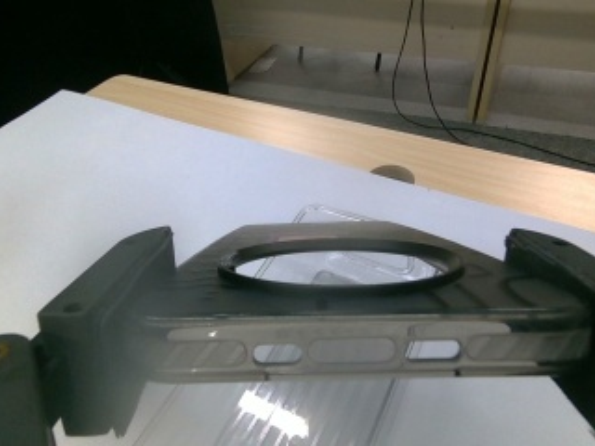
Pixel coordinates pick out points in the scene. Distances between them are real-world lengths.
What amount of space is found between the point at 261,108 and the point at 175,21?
1036 millimetres

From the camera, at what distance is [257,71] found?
211.8 cm

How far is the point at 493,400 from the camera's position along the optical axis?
24.6 centimetres

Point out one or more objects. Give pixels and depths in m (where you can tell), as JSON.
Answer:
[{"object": "tray", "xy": [330, 216]}, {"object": "case", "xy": [344, 322], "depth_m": 0.066}]

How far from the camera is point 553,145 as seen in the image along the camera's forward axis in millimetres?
1413

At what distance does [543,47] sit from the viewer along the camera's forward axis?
4.024 feet

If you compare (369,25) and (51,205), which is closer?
(51,205)

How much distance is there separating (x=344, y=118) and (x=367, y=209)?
1.420 m

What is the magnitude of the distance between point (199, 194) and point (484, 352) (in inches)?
14.98

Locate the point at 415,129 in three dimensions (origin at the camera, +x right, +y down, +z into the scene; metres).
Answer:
(0.467, -0.371, 1.589)

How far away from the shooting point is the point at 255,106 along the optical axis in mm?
565

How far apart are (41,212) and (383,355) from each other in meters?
0.472

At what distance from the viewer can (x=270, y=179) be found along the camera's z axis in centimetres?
41.9

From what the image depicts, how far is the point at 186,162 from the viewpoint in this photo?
0.460 meters

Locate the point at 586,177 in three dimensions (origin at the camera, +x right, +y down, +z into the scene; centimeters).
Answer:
(28.2, -4.5, 38.9)

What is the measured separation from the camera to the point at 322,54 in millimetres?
2115

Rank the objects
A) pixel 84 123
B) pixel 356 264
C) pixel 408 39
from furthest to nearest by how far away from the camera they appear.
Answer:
pixel 408 39 → pixel 84 123 → pixel 356 264

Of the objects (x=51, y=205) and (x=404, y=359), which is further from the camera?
(x=51, y=205)
